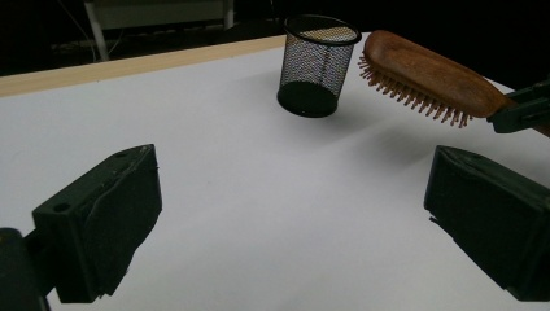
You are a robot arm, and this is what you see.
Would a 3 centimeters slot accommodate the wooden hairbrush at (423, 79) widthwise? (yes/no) No
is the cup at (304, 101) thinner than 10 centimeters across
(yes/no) Yes
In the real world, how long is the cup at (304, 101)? Approximately 12.7 centimeters
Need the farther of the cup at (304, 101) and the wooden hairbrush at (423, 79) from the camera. The cup
